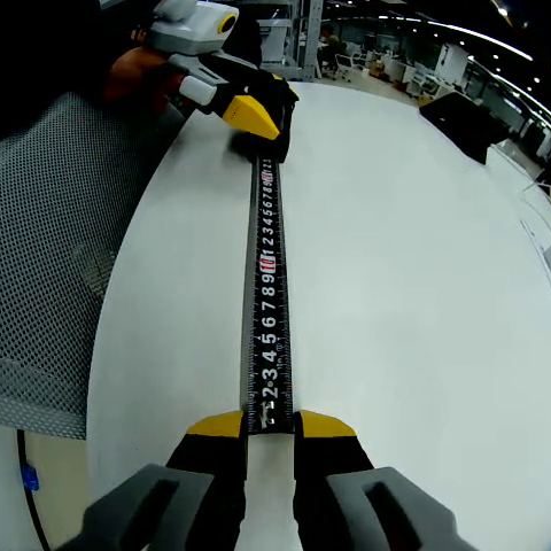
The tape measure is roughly twenty-four millimetres across.
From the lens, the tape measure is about one hundred nine millimetres away.
